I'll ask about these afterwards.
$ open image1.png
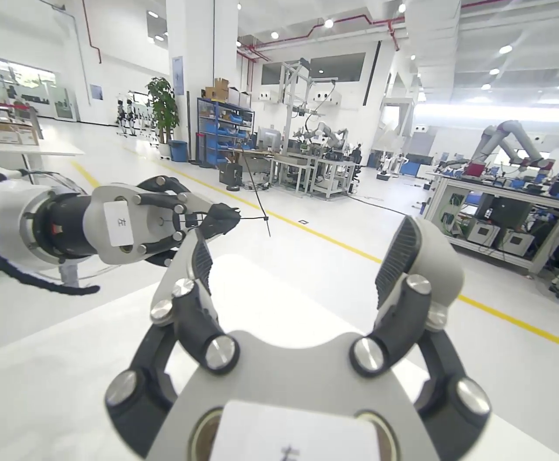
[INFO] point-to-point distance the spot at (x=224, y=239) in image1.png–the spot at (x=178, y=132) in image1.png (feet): 15.5
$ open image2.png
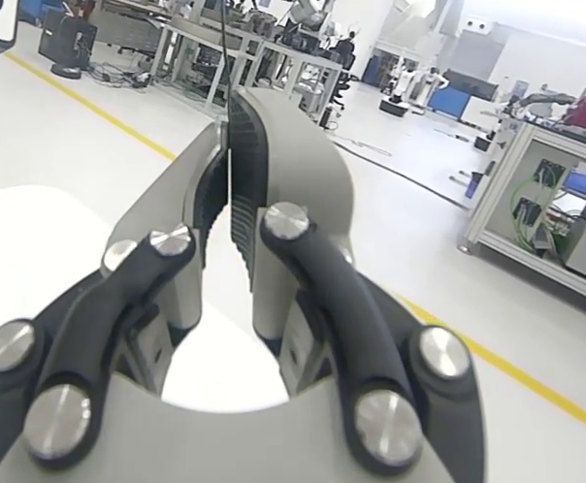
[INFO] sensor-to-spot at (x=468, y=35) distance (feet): 22.1
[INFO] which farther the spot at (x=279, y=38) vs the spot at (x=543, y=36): spot at (x=543, y=36)
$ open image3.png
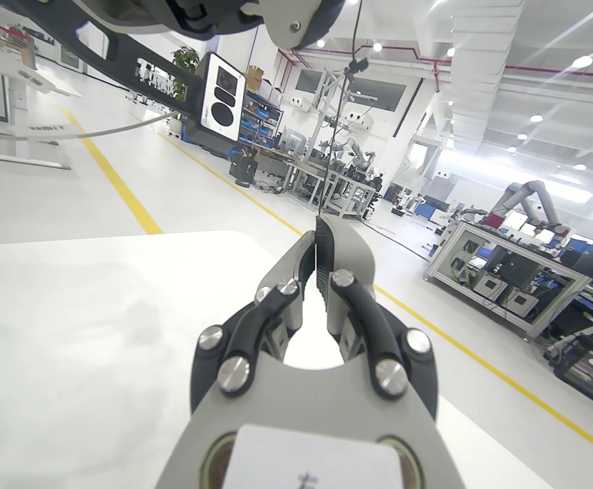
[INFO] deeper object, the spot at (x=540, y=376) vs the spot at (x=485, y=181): spot at (x=485, y=181)
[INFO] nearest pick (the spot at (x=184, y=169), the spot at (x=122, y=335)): spot at (x=122, y=335)
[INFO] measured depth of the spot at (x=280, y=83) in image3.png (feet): 23.8
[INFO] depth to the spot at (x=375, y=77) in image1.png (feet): 21.5
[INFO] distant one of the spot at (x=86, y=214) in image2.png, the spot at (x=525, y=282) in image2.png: spot at (x=525, y=282) in image2.png
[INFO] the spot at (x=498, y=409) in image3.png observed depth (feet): 4.2
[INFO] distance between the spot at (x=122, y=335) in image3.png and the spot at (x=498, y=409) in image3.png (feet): 6.6
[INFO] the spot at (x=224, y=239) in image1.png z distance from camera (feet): 6.8
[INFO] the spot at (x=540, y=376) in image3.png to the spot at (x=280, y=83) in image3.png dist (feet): 29.6
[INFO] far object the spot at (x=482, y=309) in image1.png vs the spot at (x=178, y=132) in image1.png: spot at (x=178, y=132) in image1.png
